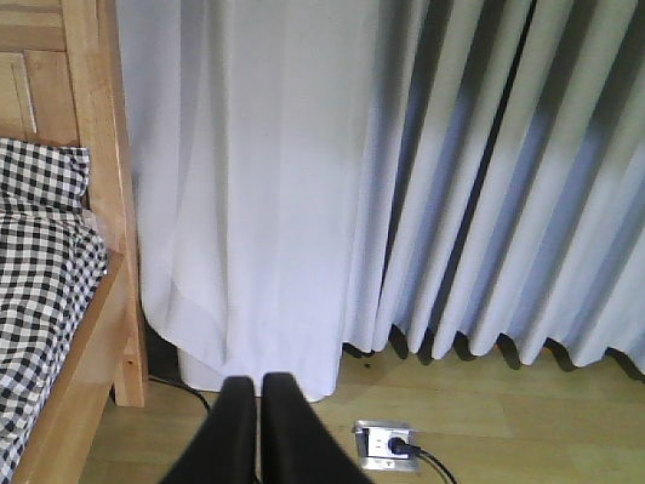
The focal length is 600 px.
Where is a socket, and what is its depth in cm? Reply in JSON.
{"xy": [371, 433], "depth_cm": 125.8}
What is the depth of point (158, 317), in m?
1.17
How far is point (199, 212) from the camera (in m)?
1.11
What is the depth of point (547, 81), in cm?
112.8
